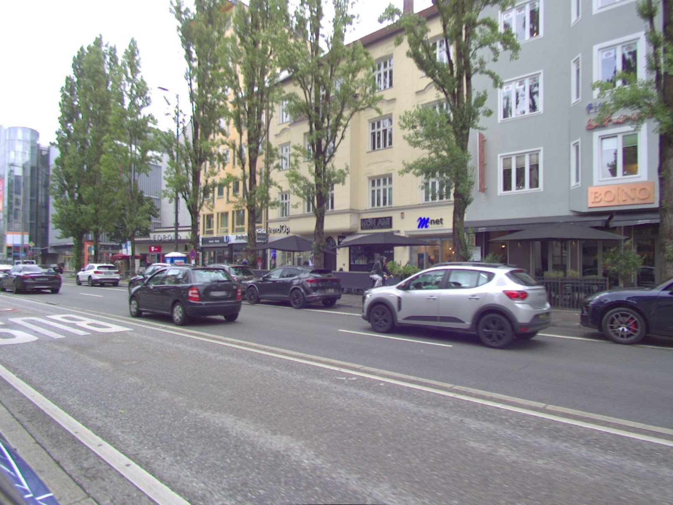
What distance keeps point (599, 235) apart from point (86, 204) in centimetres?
4874

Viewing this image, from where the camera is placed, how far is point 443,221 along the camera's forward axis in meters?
23.8

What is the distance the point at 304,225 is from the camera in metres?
30.3

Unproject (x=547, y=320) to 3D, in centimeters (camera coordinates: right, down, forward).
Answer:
(360, 112, 710)

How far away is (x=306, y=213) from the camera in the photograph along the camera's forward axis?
30523mm

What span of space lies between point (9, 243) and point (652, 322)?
84.7 m

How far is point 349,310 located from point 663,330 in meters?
9.22

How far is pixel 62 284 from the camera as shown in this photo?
67.6 ft

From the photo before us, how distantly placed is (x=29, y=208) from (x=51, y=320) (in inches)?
2947

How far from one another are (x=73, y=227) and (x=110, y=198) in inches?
300

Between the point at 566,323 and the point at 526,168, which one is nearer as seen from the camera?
the point at 566,323

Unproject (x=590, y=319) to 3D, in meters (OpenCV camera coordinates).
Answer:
(5.33, 1.37, 8.71)

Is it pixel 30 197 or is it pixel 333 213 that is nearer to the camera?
pixel 333 213

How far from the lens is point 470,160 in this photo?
1448 centimetres

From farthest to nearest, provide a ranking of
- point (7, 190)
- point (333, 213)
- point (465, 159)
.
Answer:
point (7, 190), point (333, 213), point (465, 159)

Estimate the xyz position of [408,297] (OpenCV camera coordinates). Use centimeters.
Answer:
(153, 93, 888)

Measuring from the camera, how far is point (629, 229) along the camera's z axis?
17883 millimetres

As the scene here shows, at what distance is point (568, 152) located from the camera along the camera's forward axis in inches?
768

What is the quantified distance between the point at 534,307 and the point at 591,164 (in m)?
14.3

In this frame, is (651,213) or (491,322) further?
(651,213)

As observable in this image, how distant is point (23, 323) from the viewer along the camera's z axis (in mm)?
9622

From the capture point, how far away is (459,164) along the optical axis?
1461cm

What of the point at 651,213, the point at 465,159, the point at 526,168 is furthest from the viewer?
the point at 526,168
